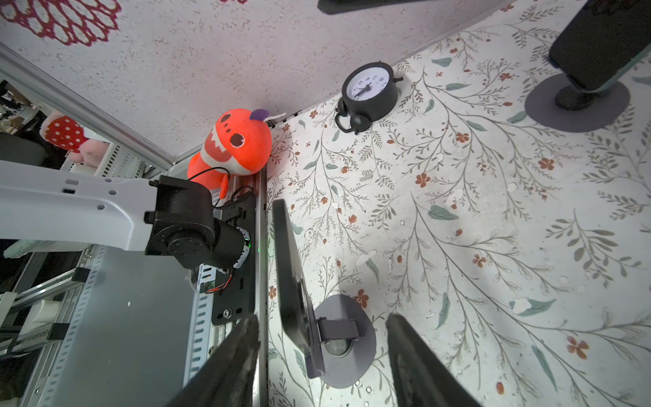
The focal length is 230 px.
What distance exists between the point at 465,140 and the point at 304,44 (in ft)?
1.089

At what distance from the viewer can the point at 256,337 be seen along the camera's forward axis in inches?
3.69

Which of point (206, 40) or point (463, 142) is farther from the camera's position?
point (206, 40)

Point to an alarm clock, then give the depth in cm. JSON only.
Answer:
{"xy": [368, 90], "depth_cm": 36.3}

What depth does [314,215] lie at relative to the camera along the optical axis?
13.74 inches

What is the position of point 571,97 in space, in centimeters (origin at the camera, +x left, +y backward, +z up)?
(-28.8, -26.3, 10.8)

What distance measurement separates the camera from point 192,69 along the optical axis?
0.440 meters

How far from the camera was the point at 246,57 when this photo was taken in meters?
0.438

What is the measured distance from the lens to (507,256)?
0.756ft

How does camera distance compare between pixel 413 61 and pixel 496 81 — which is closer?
pixel 496 81

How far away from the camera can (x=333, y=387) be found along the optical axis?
9.61 inches

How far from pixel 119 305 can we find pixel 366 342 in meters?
0.497

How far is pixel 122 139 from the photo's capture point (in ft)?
1.686

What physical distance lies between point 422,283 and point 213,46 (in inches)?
19.40

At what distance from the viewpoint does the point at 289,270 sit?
112 millimetres

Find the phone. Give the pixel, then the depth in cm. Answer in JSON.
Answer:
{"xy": [289, 268], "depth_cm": 11.3}

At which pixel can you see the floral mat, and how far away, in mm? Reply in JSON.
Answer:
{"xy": [458, 229], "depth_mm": 259}

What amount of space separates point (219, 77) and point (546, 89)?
0.526 metres

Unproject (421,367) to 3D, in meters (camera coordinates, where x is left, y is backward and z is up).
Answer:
(-0.028, -0.065, -0.046)

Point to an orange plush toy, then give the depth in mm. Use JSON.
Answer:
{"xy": [232, 144], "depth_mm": 375}

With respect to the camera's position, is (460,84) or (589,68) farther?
(460,84)
